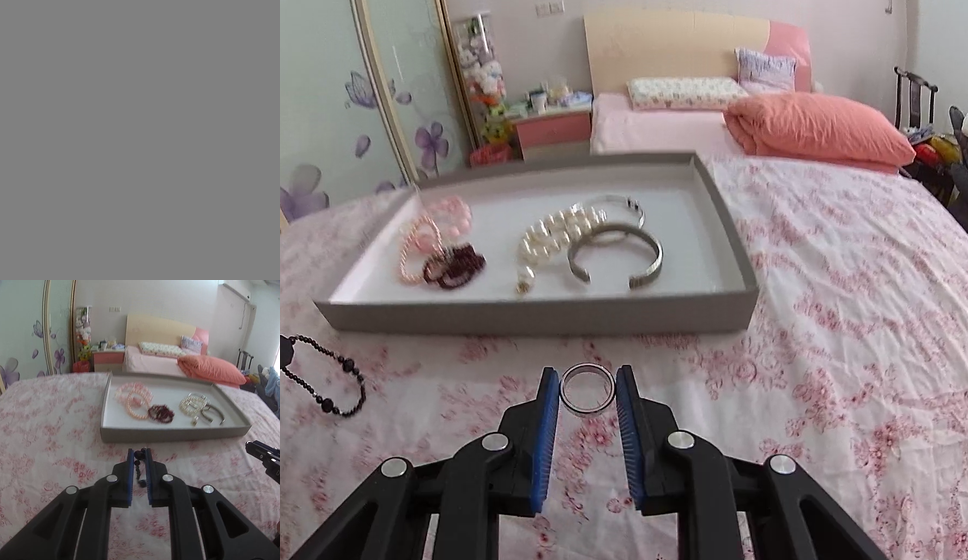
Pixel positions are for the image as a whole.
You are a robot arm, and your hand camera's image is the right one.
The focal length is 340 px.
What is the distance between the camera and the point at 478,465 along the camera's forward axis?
0.06 meters

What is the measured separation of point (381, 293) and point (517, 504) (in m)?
0.26

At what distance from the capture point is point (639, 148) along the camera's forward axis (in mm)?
1189

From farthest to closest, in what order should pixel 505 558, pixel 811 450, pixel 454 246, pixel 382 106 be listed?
pixel 382 106
pixel 454 246
pixel 811 450
pixel 505 558

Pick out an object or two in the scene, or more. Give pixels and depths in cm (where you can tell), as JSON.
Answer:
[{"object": "orange pillow", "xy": [823, 127], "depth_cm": 89.4}, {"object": "silver ring", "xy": [588, 390]}, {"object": "grey tray", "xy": [533, 317], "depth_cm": 18.1}, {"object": "black bead bracelet", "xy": [343, 380]}, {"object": "dark red bracelet", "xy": [457, 268]}, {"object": "bedspread", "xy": [861, 320], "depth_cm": 19.1}]

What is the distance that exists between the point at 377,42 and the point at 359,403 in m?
1.69

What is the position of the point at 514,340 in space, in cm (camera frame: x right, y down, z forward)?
(-6.6, 3.7, 19.5)

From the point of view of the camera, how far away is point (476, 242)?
27.4 cm

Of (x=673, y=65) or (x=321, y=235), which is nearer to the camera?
(x=321, y=235)

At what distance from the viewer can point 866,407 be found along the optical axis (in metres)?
0.14

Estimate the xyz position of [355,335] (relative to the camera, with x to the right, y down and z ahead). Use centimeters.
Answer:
(-20.9, 4.2, 19.9)

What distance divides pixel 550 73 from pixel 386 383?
2.17 meters

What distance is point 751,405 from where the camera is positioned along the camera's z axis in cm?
15.7

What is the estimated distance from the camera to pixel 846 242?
256 mm

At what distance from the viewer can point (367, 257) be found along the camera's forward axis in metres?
0.25

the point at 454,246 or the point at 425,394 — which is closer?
the point at 425,394

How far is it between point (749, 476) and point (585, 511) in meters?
0.09

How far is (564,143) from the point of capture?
1805 millimetres
